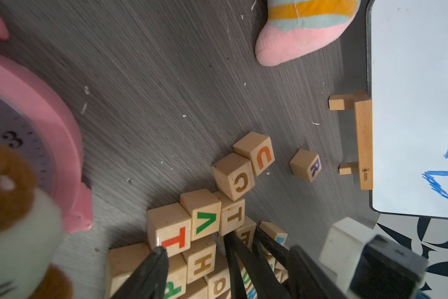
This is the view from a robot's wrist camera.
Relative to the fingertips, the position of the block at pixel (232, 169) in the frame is higher.
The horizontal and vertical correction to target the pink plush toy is 0.064m right and 0.109m up.
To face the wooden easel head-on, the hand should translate 0.181m right and 0.029m up.
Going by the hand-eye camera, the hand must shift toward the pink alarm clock up.
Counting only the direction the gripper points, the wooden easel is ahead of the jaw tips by 0.194m.
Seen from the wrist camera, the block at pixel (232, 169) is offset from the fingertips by 0.009m right.
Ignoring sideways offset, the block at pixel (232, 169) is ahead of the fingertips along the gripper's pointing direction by 0.086m.
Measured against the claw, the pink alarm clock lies left.
